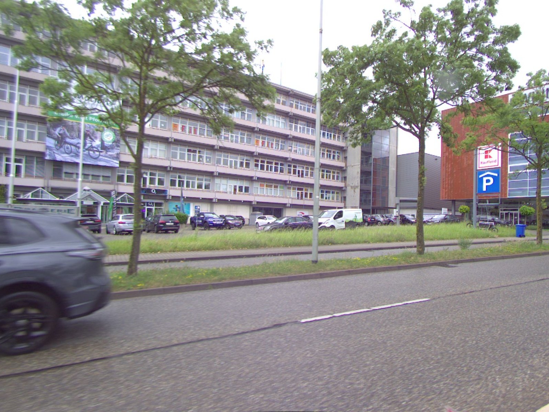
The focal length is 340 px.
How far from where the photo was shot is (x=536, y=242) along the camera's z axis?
1631 centimetres

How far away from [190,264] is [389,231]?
16.9 metres

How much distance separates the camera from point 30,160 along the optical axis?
145 ft

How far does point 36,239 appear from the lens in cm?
418

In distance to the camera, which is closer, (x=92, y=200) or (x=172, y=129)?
(x=92, y=200)

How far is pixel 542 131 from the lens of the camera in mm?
16342

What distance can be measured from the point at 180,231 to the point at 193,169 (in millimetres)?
39806

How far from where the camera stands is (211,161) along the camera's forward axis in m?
57.8

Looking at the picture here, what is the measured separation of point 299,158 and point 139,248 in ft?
211

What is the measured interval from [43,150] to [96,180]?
6.89m

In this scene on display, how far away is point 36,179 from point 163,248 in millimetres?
47986

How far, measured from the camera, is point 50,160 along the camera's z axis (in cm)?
4564

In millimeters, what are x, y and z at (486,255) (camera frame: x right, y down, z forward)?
(8396, 1874, 12907)

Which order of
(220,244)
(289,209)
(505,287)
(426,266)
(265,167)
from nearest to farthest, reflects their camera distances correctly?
1. (505,287)
2. (426,266)
3. (220,244)
4. (265,167)
5. (289,209)

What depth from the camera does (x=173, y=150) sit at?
63.2 metres

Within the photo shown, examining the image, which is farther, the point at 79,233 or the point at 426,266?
the point at 426,266

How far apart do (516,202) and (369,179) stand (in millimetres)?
35264

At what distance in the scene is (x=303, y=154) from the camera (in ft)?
221

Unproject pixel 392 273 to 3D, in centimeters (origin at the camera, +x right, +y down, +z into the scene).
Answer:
(319, 175, 894)

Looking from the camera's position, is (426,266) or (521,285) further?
(426,266)

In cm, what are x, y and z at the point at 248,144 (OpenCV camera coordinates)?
(-447, -1055, 6050)

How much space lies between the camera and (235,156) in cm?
6396

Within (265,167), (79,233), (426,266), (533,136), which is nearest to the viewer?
(79,233)
